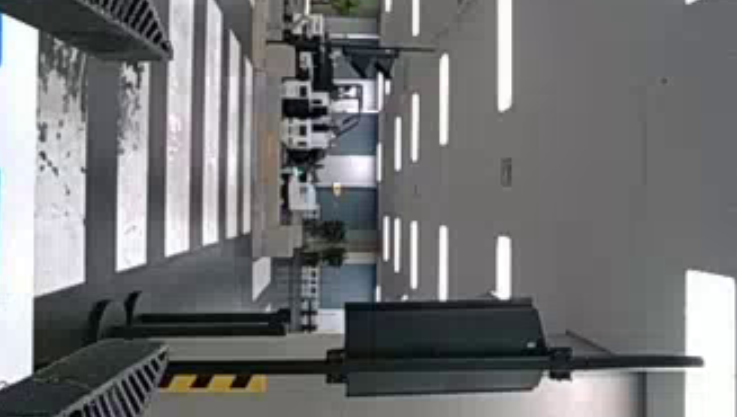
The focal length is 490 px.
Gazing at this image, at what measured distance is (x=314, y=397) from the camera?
2.399 metres

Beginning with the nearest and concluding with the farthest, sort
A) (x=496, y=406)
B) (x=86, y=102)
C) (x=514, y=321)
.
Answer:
(x=514, y=321) → (x=86, y=102) → (x=496, y=406)

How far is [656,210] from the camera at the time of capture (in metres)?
2.453

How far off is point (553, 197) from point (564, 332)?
3.156 feet

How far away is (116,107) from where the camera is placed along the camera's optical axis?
2462mm

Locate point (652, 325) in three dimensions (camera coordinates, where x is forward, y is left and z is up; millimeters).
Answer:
(2472, -1407, -582)

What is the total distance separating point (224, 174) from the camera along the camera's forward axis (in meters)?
4.943

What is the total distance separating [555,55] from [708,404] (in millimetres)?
2458

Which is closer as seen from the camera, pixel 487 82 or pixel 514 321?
pixel 514 321

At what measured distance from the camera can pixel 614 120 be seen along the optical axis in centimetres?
283.3

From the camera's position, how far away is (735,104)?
6.434 feet

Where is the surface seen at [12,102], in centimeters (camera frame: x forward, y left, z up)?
(53.7, 40.8, 12.2)

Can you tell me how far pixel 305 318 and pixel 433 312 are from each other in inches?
430.24

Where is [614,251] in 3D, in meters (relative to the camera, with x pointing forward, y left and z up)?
(2.826, -1.395, -0.243)

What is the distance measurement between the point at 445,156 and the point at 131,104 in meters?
4.992

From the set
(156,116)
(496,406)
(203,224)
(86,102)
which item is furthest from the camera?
(203,224)

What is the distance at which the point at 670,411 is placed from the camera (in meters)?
2.324

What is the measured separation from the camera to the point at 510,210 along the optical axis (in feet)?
14.723

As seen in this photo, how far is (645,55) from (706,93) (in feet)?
1.700

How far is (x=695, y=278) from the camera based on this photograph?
2.180 meters

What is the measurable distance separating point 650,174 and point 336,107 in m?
10.215

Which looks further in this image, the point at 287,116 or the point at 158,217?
the point at 287,116
